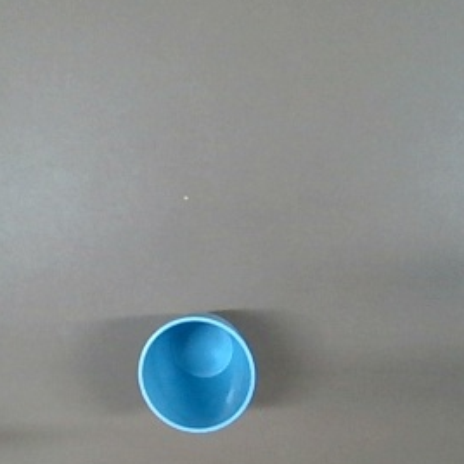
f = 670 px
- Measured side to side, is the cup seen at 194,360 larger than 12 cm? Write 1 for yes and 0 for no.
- 0
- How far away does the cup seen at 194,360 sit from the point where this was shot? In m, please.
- ~0.554 m.
